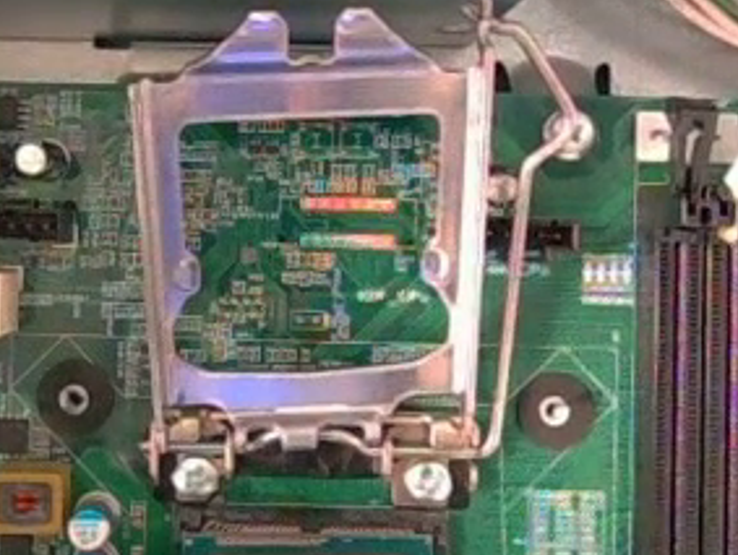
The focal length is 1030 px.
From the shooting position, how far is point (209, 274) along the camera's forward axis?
16.2 cm

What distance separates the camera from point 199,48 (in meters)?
0.166

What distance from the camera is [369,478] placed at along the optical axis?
16.3cm

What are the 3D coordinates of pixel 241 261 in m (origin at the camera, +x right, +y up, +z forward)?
(-0.020, 0.003, 0.162)

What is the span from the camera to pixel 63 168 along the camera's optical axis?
15.5 cm

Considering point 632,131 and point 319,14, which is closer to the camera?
point 319,14

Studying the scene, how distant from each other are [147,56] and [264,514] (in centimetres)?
7.6

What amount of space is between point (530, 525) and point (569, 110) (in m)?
0.066

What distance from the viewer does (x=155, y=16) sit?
14.8 cm

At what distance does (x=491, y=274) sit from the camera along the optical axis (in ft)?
0.545

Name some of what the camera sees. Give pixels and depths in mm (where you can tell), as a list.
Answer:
- dark socket (301,525): 157 mm
- metal load plate (314,280): 164 mm
- wire lever (522,251)

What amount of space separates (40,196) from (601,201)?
8.9cm

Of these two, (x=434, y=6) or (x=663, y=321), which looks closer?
(x=434, y=6)

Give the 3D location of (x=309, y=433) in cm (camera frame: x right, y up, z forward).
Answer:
(-0.9, -2.4, 15.9)

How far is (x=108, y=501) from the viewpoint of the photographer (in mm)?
160

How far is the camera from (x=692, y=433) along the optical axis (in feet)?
0.548

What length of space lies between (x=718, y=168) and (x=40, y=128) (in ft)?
0.341
